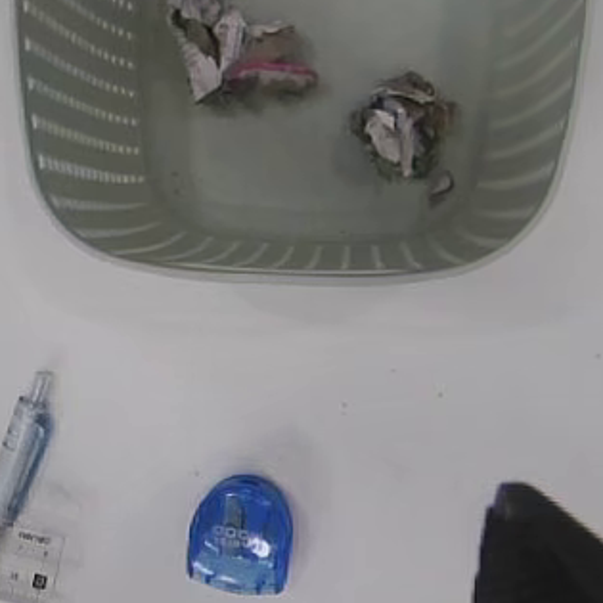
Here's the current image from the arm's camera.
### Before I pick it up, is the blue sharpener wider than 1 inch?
yes

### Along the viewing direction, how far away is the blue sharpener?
about 13.1 inches

